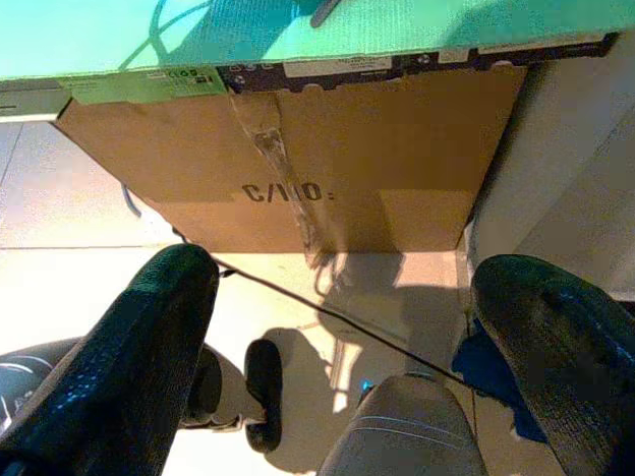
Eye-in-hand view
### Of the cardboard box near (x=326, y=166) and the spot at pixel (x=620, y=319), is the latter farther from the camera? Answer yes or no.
no

